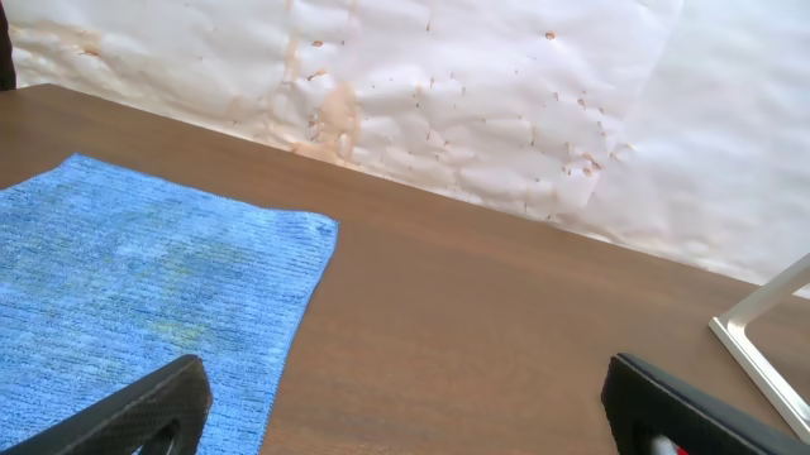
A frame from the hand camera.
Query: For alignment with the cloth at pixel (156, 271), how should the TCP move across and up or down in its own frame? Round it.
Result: 21 centimetres to the left, 10 centimetres down.
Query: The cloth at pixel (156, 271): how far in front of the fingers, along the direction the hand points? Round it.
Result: ~20 centimetres.
